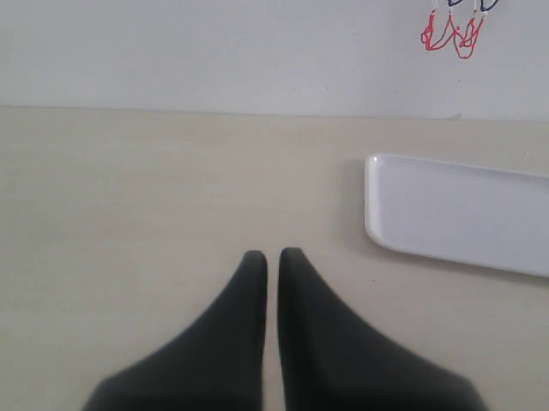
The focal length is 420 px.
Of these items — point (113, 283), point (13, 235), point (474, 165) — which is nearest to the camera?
point (113, 283)

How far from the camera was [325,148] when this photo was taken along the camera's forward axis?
604mm

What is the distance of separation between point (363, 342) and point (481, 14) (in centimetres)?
66.7

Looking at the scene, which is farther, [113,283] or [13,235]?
[13,235]

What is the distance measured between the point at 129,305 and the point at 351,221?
0.783ft

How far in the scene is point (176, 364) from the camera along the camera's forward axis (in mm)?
62

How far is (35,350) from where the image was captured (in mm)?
314

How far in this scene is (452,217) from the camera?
18.54 inches

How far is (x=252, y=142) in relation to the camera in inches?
23.92

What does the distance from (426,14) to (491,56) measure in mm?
129

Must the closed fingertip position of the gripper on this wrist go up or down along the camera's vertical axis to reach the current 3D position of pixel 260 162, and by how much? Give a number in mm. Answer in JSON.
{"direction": "up", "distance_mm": 64}

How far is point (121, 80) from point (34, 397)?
1.573 feet

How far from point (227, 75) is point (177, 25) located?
0.100 m

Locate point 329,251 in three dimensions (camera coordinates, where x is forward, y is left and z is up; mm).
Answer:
(419, -56, -64)

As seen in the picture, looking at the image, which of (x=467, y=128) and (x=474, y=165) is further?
(x=467, y=128)

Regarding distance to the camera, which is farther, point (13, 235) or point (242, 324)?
point (13, 235)

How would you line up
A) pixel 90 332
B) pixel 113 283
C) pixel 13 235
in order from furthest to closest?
1. pixel 13 235
2. pixel 113 283
3. pixel 90 332

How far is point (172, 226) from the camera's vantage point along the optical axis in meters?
0.437

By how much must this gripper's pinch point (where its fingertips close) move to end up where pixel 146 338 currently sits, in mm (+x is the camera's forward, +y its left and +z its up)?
(206, 99, -85)

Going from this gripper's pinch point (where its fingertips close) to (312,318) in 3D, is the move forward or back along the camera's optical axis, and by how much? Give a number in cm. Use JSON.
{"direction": "back", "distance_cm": 4.0}

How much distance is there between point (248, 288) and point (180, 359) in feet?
0.098

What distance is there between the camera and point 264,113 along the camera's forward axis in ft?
2.264

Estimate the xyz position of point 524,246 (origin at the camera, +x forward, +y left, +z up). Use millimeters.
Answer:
(444, -262, -62)

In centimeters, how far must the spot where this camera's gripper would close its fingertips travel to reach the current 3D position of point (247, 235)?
31.4

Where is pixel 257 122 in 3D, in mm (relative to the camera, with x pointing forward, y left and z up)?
(665, 24, 101)

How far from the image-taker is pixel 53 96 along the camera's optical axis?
659mm

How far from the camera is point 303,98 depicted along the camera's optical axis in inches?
26.61
